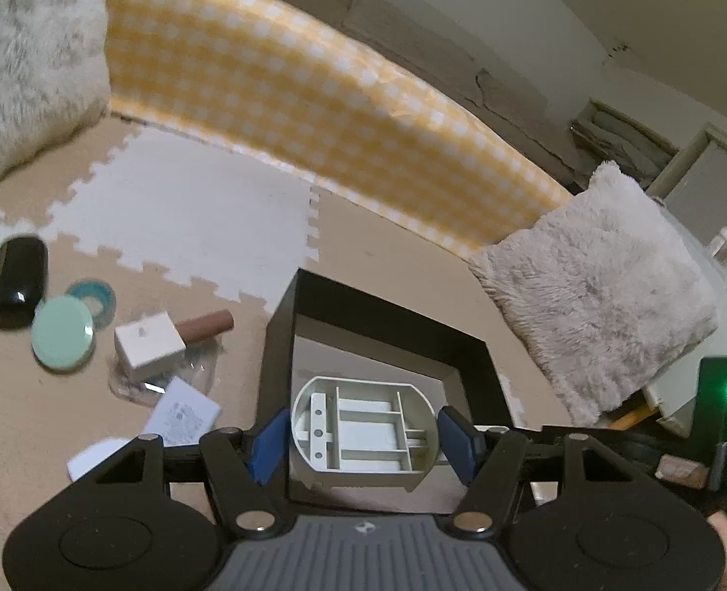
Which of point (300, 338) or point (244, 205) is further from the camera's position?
point (244, 205)

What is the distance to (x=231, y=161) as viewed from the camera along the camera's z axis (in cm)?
47.7

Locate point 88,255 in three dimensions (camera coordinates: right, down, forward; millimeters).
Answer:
(-232, -39, 247)

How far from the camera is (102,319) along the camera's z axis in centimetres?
21.5

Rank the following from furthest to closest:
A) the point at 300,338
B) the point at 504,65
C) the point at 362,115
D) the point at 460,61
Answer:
the point at 504,65 > the point at 460,61 > the point at 362,115 > the point at 300,338

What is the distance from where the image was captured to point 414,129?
480mm

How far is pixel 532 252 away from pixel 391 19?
138.9cm

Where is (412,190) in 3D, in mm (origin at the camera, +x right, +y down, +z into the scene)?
(78, -170, 572)

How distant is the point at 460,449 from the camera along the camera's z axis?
104 mm

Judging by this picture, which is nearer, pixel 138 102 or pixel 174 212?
pixel 174 212

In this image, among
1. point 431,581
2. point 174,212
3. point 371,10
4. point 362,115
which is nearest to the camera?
point 431,581

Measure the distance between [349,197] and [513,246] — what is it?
293 millimetres

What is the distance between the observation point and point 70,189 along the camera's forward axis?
0.279 m

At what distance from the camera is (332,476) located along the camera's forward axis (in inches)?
4.89

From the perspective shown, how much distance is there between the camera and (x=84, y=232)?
259mm

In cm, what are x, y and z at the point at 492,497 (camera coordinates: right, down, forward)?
(2.7, 4.1, 6.4)

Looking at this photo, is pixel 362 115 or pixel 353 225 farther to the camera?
pixel 353 225

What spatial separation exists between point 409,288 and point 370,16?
4.663ft

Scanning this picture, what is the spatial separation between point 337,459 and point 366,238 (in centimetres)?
41.4

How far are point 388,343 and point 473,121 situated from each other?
391 millimetres

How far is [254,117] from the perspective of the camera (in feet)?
1.539

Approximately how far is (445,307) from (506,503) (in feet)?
1.463

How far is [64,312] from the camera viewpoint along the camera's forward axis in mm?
182
